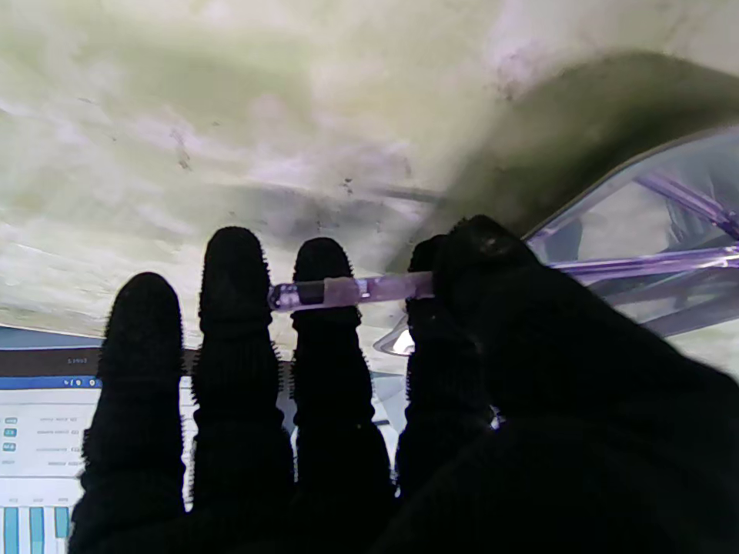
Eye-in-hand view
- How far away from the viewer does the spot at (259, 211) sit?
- 6.1 in
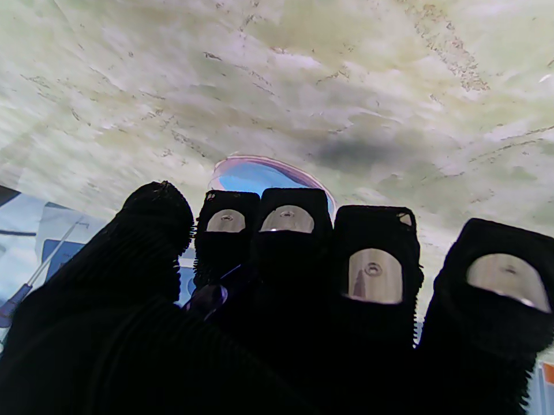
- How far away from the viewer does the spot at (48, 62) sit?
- 6.5 in
